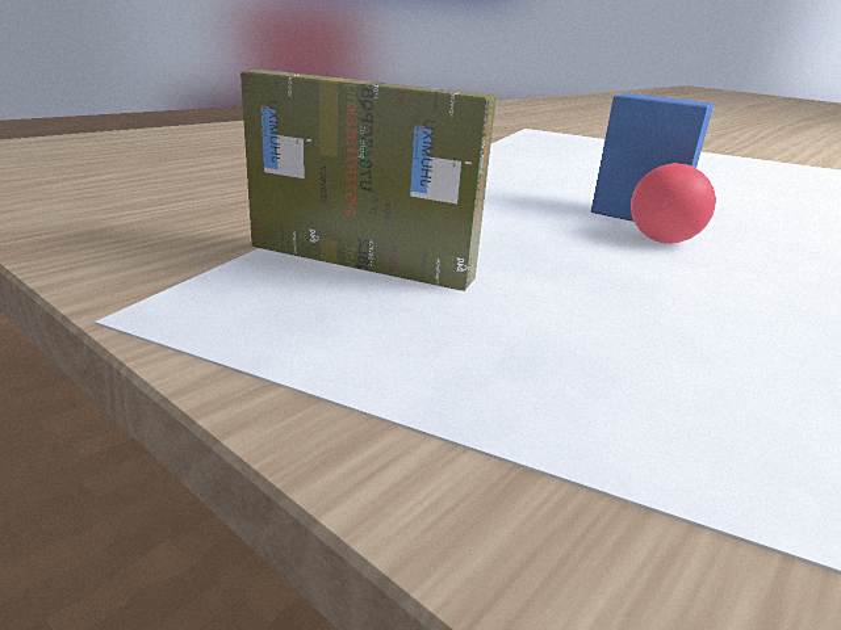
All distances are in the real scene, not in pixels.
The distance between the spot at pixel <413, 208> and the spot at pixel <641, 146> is 0.176 m.
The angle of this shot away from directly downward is 64 degrees.
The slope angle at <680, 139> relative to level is 90 degrees.
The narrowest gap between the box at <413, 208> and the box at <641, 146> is 0.148 m.
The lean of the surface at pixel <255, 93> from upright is 0 degrees.
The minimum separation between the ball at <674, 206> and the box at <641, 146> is 0.005 m.
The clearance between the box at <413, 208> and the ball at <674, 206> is 0.112 m.
